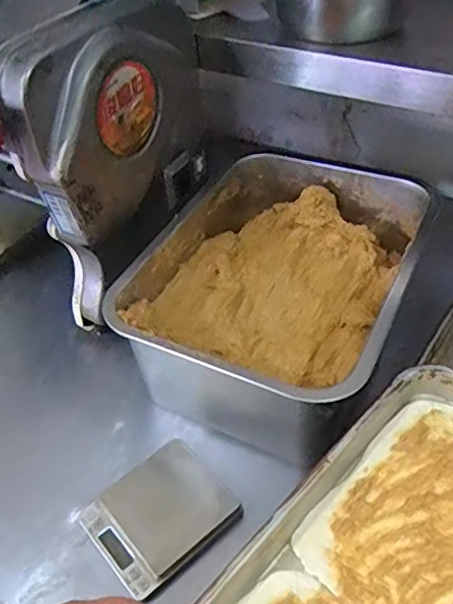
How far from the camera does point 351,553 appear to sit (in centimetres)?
41.8

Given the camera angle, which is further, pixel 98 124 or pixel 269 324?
pixel 269 324

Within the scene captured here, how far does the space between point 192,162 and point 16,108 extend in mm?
277

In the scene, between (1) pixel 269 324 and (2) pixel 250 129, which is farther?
(2) pixel 250 129

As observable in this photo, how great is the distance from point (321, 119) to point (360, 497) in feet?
2.40

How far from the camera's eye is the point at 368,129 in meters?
0.97

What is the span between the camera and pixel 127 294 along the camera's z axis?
1.944ft

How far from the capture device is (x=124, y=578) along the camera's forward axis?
51.8 centimetres

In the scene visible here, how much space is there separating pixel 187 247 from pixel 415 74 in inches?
11.82

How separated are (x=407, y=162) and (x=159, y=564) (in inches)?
29.72

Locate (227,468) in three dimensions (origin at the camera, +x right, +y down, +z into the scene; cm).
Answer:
(0.1, 17.8, 62.8)

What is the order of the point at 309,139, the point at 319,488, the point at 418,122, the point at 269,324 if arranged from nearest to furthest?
the point at 319,488
the point at 269,324
the point at 418,122
the point at 309,139

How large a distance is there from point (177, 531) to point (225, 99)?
77.9 centimetres

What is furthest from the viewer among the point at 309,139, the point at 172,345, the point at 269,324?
the point at 309,139

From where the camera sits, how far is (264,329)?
655 mm

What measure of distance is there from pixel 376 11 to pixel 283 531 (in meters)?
0.52

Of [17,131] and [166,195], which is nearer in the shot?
[17,131]

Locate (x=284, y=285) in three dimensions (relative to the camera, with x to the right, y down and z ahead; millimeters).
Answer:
(68, -19, 680)

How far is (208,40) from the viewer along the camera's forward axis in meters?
0.71

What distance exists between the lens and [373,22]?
2.041 feet

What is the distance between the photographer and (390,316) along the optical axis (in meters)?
0.53

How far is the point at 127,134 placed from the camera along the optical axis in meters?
0.60

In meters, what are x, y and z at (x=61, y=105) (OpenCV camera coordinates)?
(-0.155, -0.186, 0.534)
